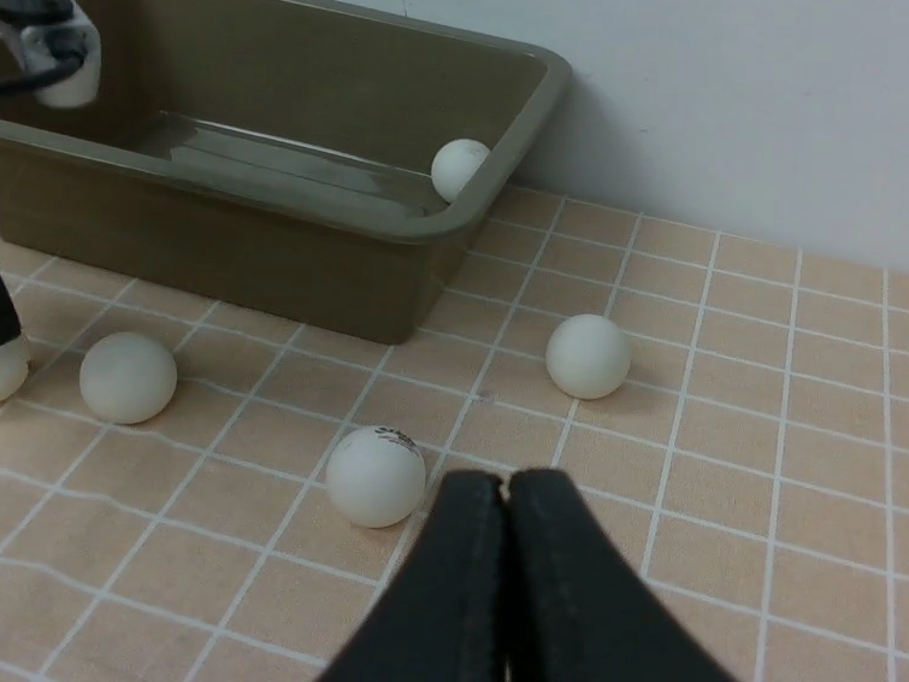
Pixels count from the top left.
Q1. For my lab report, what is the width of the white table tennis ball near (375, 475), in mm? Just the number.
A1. 39

